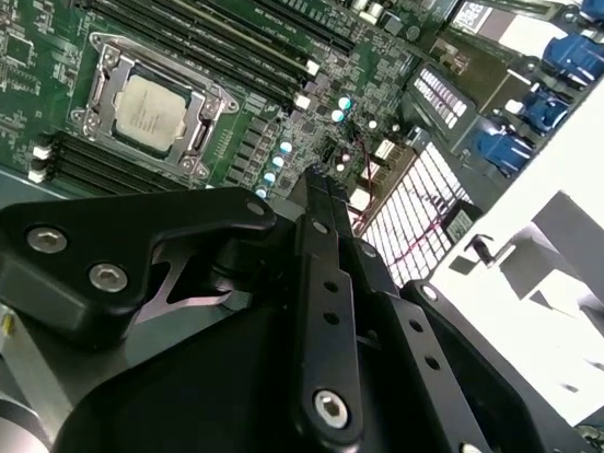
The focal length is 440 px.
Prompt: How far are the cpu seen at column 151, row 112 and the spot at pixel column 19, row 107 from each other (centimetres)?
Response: Around 9.7 cm.

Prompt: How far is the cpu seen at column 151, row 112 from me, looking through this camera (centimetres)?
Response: The camera is 28.5 cm from the cpu seen at column 151, row 112.

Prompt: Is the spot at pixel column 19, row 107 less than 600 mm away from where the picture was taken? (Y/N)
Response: Y

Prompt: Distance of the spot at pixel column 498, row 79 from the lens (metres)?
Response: That's 0.181 m.

